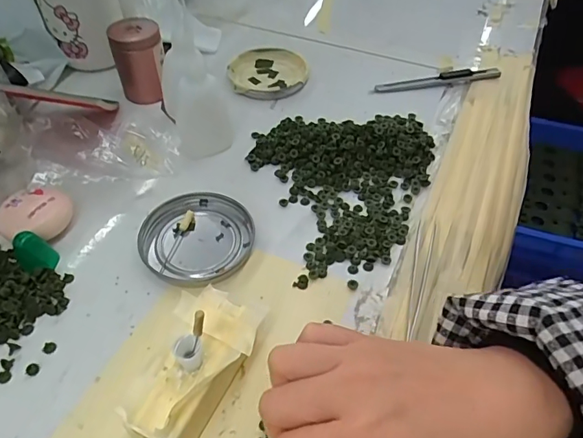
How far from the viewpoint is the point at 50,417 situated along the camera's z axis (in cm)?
25.8

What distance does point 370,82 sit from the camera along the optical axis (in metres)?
0.472

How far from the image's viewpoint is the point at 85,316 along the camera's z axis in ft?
0.984

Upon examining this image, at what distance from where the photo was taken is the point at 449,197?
0.358 m

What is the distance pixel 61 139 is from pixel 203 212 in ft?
0.431

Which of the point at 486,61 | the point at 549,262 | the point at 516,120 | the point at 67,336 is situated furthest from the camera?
the point at 549,262

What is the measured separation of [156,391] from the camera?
0.772ft

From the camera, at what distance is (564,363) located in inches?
7.69

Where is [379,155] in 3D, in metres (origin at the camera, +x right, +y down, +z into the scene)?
(0.072, -0.053, 0.388)

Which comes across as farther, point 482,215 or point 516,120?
point 516,120

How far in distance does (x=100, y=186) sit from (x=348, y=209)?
18.9cm

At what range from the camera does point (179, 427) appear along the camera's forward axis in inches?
8.86

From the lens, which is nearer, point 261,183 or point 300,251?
point 300,251

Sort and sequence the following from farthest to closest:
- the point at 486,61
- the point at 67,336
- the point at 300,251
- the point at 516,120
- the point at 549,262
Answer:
the point at 549,262 → the point at 486,61 → the point at 516,120 → the point at 300,251 → the point at 67,336

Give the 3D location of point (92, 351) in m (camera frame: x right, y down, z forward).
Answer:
(-0.120, 0.080, 0.285)

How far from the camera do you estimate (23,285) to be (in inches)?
11.97

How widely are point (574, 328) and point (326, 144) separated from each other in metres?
0.231

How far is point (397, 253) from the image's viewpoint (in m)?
0.333

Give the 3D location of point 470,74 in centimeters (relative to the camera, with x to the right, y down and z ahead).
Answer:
(17.8, -14.3, 46.8)

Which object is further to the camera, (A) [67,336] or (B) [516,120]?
(B) [516,120]

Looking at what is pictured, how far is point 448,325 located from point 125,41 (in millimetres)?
344

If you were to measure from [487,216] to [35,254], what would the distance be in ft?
1.053

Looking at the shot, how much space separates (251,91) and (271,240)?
0.185 metres
